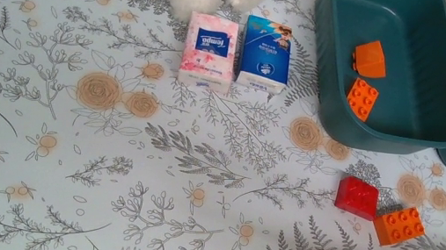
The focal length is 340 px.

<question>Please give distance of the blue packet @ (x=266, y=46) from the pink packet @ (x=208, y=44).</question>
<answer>Close to 2.4 inches.</answer>
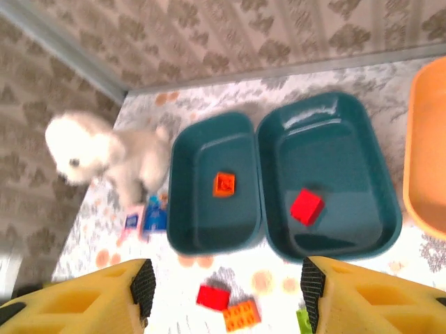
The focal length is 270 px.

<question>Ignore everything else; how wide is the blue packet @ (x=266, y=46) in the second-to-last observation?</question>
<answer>roughly 2.1 inches</answer>
